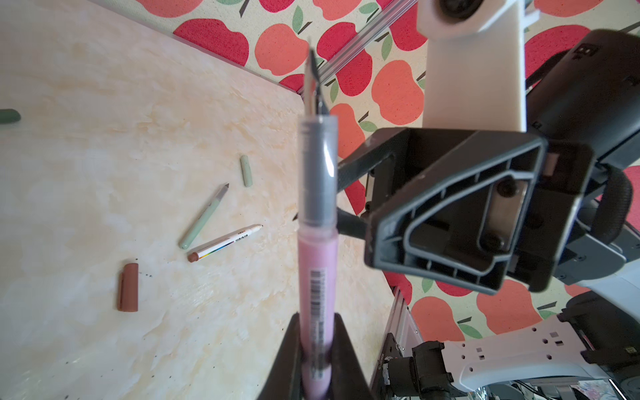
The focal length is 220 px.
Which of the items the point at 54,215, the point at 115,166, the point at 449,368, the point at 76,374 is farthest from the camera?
the point at 449,368

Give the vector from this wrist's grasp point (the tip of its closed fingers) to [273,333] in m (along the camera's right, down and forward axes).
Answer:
(-0.059, 0.134, 0.226)

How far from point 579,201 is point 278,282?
1.139ft

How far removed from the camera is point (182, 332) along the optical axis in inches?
9.29

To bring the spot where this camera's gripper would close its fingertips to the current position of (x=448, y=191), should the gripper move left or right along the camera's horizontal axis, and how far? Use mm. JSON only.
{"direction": "right", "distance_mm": 46}

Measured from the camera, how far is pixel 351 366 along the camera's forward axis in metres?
0.07

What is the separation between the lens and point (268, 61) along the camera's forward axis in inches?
24.77

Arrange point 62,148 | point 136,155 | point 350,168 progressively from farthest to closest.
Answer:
point 136,155
point 62,148
point 350,168

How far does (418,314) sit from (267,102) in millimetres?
783

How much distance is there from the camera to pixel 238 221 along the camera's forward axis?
35.2cm

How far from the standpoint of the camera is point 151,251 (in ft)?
0.80

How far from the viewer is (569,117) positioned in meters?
0.13

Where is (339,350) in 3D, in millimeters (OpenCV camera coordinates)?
(8, 46, 71)

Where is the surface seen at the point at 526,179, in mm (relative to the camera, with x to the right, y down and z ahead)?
(82, -6, 87)

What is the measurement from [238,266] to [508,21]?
0.34 m

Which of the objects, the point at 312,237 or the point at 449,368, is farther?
the point at 449,368

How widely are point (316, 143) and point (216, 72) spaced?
1.675 feet

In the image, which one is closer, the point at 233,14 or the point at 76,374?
the point at 76,374

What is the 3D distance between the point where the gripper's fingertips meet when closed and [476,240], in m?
0.08

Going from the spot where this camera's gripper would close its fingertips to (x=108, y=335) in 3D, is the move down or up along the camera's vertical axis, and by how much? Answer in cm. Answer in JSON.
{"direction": "down", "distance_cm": 6.2}

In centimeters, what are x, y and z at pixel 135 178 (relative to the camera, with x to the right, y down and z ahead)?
(-21.0, -1.8, 26.2)

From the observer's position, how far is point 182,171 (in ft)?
1.02

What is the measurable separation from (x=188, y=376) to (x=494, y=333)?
813 millimetres

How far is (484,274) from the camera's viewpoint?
89 millimetres

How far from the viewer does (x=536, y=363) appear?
1.082ft

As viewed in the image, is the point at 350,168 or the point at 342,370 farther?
the point at 350,168

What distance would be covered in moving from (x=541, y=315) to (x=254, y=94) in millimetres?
926
